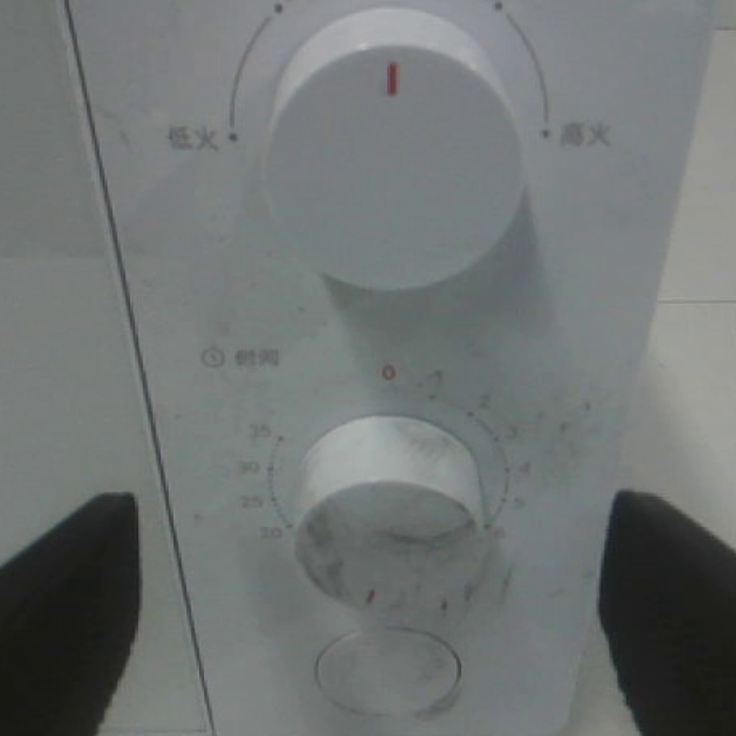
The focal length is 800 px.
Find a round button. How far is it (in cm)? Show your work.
Position in the image: (389, 670)
Edge pixels: (315, 673), (458, 673)
Apparent size = 458 - 315 = 143 px
Actual size: about 3.6 cm
Depth = focal length * actual size / apparent size = 800 * 3.6 / 143 = 20.1 cm
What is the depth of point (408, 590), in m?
0.160
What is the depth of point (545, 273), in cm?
13.9
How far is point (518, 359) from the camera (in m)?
0.149
